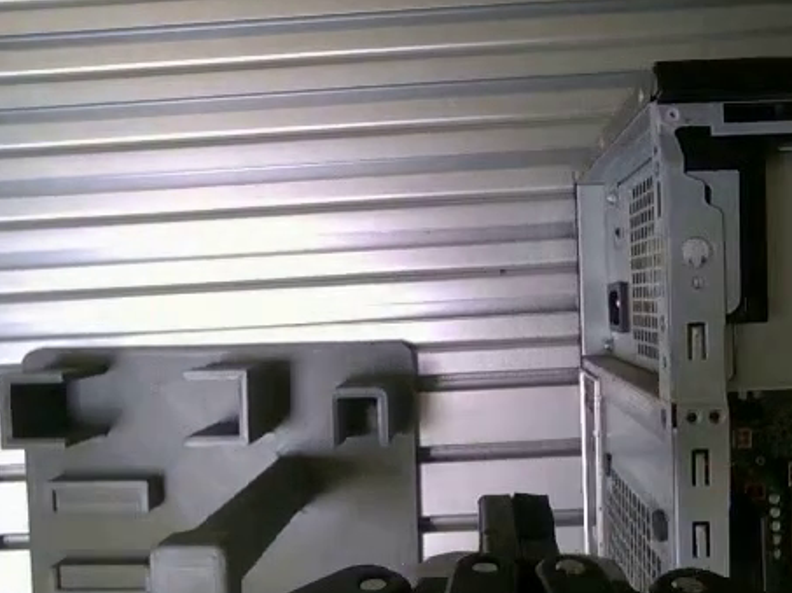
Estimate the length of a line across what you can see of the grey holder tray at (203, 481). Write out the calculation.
Physical size ≈ 21.5 cm
Opposite edges: (31, 519), (417, 511)
Size in pixels = √((417 - 31)² + (519 - 511)²) = 386 px
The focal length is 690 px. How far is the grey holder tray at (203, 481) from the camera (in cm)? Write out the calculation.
Depth = focal length × physical size / size in pixels = 690 × 21.5 / 386 = 38.4 cm
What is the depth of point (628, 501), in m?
0.267
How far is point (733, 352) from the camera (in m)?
0.220
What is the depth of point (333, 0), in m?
0.367
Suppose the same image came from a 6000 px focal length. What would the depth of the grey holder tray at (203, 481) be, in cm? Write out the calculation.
Depth = focal length × physical size / size in pixels = 6000 × 21.5 / 386 = 334.2 cm
